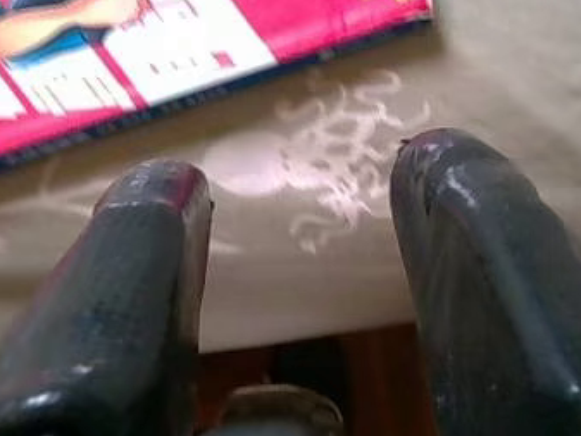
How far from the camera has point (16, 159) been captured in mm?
240

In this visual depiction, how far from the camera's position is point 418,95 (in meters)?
0.225

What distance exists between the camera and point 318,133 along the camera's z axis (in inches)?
9.02

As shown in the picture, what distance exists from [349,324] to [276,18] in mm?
116

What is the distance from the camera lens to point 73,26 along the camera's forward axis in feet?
0.774

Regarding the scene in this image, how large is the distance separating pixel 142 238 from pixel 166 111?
0.170 meters

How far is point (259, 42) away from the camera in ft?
0.751

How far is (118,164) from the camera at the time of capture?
0.236 m

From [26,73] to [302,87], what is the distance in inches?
3.77

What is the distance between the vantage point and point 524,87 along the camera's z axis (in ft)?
0.726

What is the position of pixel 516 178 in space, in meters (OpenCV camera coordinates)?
(0.026, -0.004, 0.079)

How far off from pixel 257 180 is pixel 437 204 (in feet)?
0.519

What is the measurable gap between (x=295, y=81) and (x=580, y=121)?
93 mm

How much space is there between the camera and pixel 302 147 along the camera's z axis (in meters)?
0.231

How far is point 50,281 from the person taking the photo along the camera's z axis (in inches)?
2.66

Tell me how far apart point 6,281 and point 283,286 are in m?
0.103

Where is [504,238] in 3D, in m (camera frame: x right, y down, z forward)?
(0.021, 0.002, 0.068)

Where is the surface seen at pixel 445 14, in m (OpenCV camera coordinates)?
(0.050, -0.065, 0.224)
